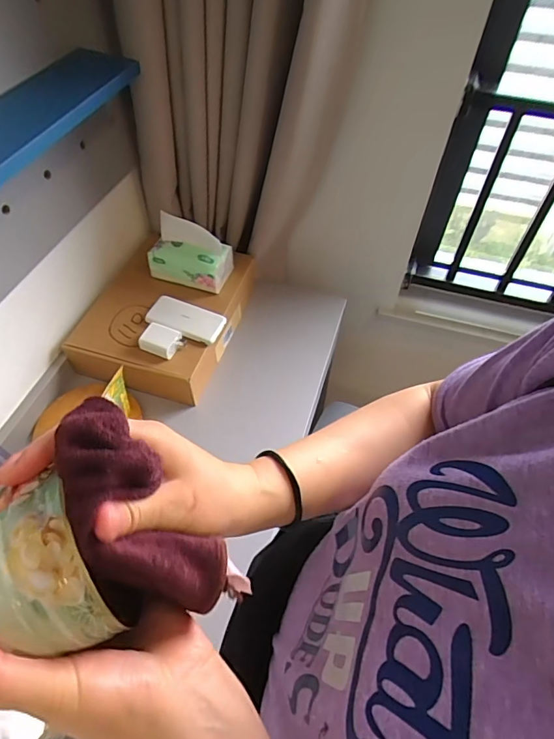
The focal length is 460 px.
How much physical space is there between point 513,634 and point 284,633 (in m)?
0.226

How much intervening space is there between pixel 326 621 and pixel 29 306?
0.838 metres

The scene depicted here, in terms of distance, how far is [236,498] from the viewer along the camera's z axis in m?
0.290

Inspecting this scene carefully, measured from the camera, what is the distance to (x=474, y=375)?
0.354m

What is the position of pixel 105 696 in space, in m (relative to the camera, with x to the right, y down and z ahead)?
(-0.080, 0.154, 0.216)

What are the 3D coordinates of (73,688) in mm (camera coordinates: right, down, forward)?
(-94, 147, 212)

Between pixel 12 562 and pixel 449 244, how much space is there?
3.548 ft

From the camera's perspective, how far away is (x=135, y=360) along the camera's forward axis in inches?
32.80

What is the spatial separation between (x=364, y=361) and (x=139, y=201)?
707mm

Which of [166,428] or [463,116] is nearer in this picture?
[166,428]

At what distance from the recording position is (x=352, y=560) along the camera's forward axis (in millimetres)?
308

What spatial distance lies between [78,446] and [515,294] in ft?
3.696

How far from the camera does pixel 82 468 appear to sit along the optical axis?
0.216 m

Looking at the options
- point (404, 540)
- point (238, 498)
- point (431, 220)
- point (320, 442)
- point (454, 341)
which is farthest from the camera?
point (454, 341)

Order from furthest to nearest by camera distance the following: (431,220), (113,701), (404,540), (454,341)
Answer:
(454,341) > (431,220) > (404,540) > (113,701)

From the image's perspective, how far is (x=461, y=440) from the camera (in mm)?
272

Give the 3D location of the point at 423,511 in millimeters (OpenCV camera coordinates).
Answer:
(83, 81, 260)

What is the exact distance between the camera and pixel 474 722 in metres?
0.188

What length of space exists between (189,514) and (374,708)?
5.18 inches

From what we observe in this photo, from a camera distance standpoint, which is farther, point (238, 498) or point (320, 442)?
point (320, 442)

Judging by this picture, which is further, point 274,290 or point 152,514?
point 274,290

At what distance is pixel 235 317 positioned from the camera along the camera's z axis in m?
0.965

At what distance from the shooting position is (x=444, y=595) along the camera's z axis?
0.229 metres
